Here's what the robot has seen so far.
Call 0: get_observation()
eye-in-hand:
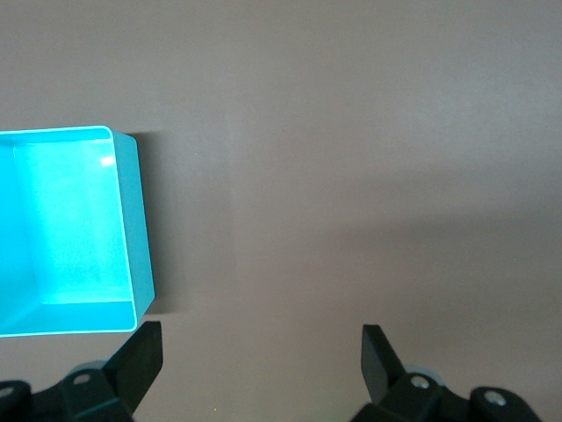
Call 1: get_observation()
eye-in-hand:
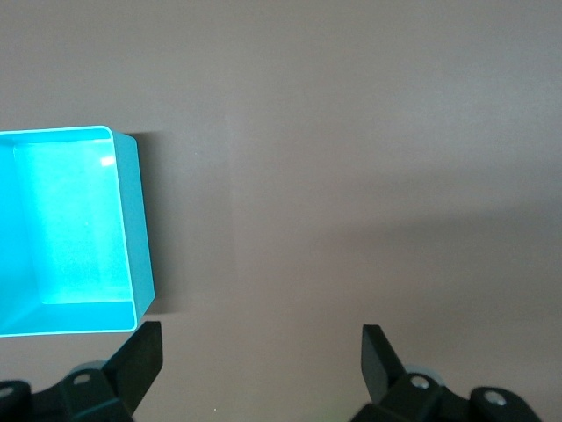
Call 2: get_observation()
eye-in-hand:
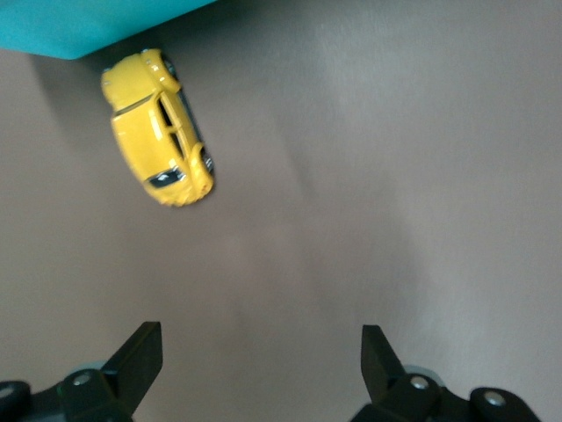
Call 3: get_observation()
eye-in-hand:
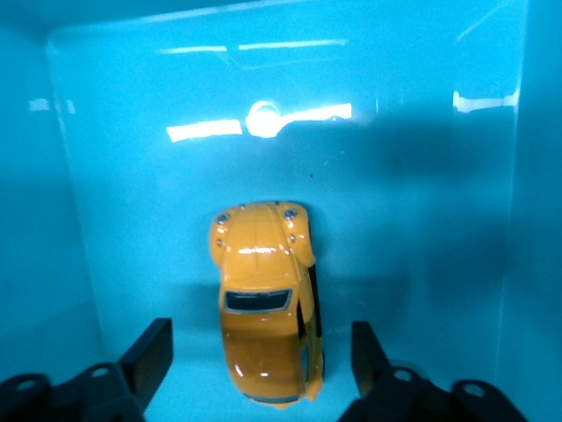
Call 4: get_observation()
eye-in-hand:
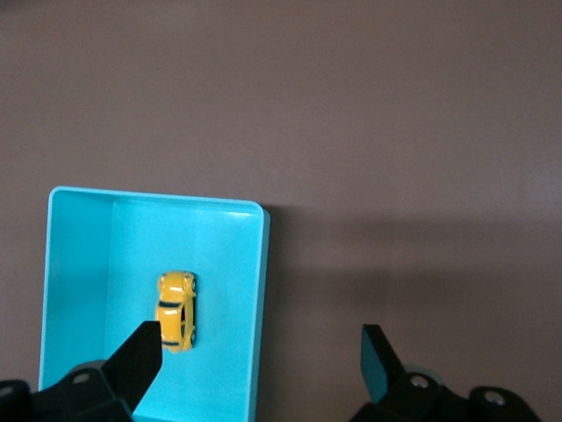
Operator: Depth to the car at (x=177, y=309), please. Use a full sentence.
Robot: From the lens, the car at (x=177, y=309) is about 42.3cm away.
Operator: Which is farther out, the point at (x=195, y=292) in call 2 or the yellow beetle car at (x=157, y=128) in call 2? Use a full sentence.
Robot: Between the point at (x=195, y=292) in call 2 and the yellow beetle car at (x=157, y=128) in call 2, the more distant from the lens is the point at (x=195, y=292) in call 2.
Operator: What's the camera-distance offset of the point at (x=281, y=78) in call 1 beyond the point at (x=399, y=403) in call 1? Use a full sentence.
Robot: From the viewpoint, the point at (x=281, y=78) in call 1 is farther than the point at (x=399, y=403) in call 1 by approximately 47.4cm.
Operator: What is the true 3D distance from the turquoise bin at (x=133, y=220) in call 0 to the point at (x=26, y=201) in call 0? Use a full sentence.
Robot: The straight-line distance between the turquoise bin at (x=133, y=220) in call 0 and the point at (x=26, y=201) in call 0 is 22.9cm.
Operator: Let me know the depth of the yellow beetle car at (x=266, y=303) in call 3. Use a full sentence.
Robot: In camera coordinates, the yellow beetle car at (x=266, y=303) in call 3 has a depth of 14.0cm.
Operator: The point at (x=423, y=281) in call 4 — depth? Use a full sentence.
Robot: The point at (x=423, y=281) in call 4 appears at a camera distance of 42.2cm.
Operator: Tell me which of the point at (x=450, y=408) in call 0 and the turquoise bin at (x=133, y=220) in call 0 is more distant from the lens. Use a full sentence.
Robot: Given the point at (x=450, y=408) in call 0 and the turquoise bin at (x=133, y=220) in call 0, the farther one from the lens is the turquoise bin at (x=133, y=220) in call 0.
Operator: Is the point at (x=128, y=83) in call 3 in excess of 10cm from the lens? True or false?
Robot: true
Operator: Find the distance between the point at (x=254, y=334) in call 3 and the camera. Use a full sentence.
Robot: The range from the camera to the point at (x=254, y=334) in call 3 is 13.9cm.
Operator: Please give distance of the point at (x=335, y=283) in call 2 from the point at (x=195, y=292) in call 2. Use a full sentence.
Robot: In the real scene, the point at (x=335, y=283) in call 2 and the point at (x=195, y=292) in call 2 are separated by 11.2cm, point to point.
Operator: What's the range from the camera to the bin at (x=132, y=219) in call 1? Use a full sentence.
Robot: The bin at (x=132, y=219) in call 1 is at a depth of 54.8cm.
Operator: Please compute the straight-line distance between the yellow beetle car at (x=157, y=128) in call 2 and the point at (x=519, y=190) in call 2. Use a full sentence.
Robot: The yellow beetle car at (x=157, y=128) in call 2 and the point at (x=519, y=190) in call 2 are 23.5cm apart.
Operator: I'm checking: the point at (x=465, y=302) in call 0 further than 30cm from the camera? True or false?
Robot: true
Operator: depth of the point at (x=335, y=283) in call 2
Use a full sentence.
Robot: The scene depth at the point at (x=335, y=283) in call 2 is 25.1cm.
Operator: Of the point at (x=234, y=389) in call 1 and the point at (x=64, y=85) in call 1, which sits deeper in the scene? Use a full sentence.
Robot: Between the point at (x=234, y=389) in call 1 and the point at (x=64, y=85) in call 1, the one lying at greater depth is the point at (x=234, y=389) in call 1.
